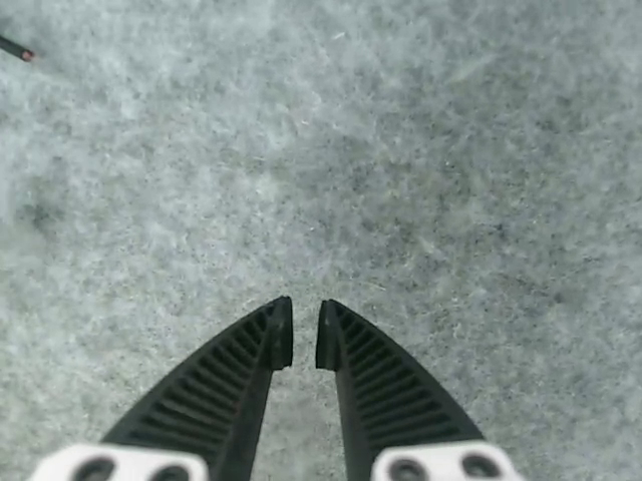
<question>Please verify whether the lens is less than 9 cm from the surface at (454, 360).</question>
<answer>no</answer>
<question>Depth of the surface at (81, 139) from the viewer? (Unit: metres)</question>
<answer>The surface at (81, 139) sits about 0.141 m away.</answer>
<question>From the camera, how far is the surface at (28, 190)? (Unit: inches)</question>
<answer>Around 5.7 in.</answer>
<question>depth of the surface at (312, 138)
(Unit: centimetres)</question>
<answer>Its depth is about 14.1 cm.</answer>
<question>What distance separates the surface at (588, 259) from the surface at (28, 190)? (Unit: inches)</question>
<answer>I get 7.1 in.</answer>
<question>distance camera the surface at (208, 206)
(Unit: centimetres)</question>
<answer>14.5 cm.</answer>
